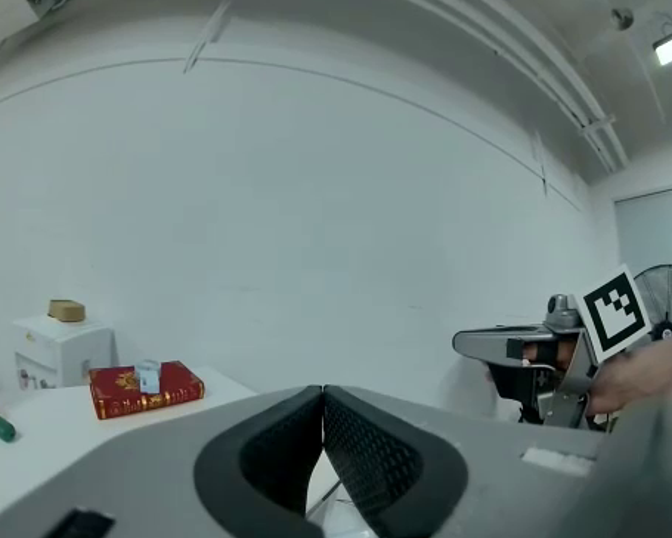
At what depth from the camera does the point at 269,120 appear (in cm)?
86.8

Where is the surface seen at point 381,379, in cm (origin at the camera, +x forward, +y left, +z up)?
(93.1, -20.8, -49.3)

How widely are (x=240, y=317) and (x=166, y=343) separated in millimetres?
325

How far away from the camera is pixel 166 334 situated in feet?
2.35

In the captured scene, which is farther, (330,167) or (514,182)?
(514,182)

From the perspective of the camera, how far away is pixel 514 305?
1192 mm

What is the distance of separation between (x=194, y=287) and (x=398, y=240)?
873mm

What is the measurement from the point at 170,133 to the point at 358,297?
109.6 cm

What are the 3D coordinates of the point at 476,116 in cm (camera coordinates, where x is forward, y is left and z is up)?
(123.3, -97.3, 105.4)

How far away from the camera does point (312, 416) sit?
0.302 feet

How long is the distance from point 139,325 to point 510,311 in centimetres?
191.4

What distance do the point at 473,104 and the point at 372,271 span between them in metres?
1.47

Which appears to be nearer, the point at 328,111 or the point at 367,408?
the point at 367,408

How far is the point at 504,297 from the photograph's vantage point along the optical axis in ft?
3.82

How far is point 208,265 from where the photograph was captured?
777mm

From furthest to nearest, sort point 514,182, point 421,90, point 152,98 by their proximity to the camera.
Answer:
point 514,182 → point 421,90 → point 152,98

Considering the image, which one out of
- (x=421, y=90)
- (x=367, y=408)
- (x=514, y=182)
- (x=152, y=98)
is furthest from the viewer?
(x=514, y=182)

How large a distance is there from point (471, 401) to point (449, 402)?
185 mm

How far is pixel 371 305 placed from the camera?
0.94 meters

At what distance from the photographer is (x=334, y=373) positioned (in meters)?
0.88

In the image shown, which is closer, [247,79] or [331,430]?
[331,430]

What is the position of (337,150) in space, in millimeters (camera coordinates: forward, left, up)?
(940, -10, 537)

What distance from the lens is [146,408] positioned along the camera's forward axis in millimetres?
367
